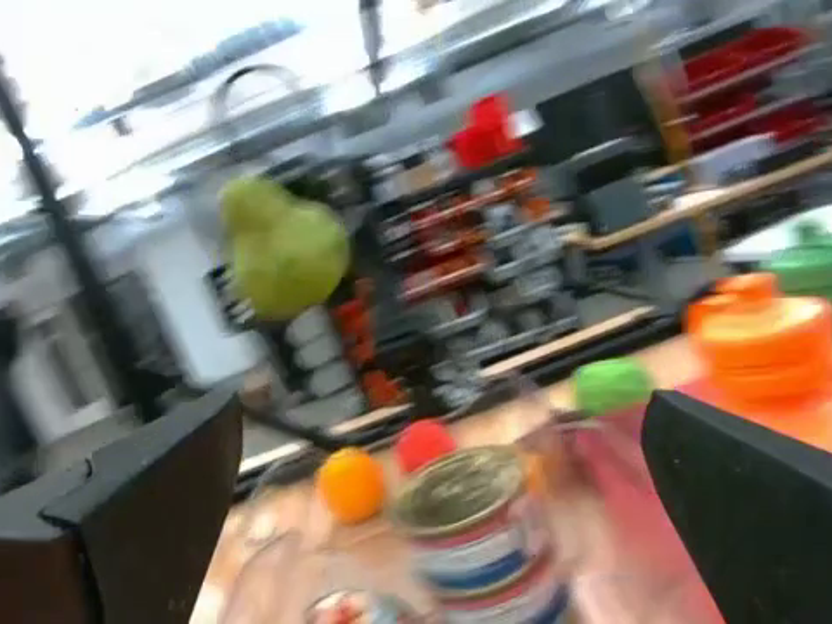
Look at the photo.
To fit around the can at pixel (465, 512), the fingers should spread 7.1 cm.
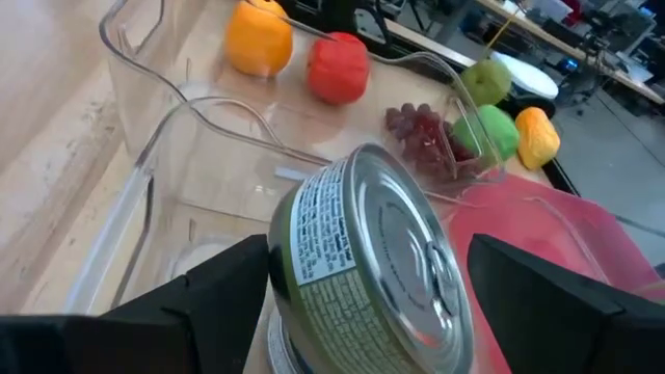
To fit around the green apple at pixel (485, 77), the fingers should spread 6.5 cm.
